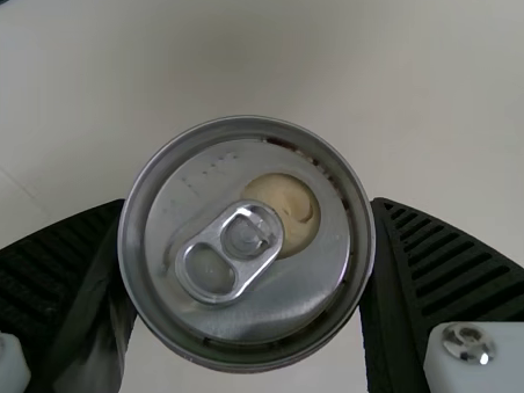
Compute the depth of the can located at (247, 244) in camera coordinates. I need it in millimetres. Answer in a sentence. From the lens, the can located at (247, 244) is about 98 mm away.
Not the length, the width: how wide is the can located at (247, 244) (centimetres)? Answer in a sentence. The can located at (247, 244) has a width of 5.7 cm.
